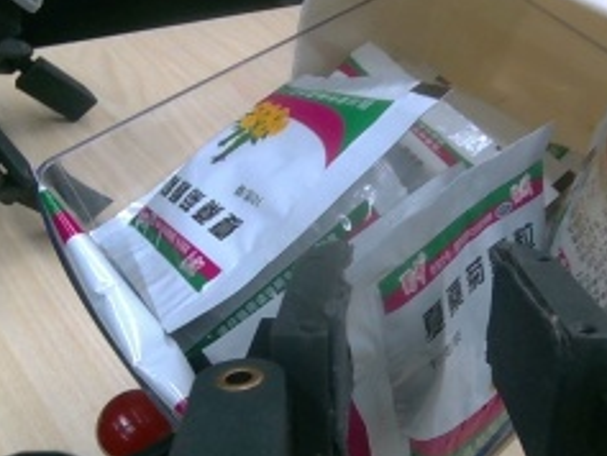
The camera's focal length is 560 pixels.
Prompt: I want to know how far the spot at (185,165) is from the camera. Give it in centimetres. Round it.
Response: 17 cm

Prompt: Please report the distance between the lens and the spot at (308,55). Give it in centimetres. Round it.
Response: 18 cm

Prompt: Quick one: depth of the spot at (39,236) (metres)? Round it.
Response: 0.31 m

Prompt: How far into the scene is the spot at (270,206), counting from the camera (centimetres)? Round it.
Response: 13 cm

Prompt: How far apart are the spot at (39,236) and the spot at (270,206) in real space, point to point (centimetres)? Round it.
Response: 22 cm

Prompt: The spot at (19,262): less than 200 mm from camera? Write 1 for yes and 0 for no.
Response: 0

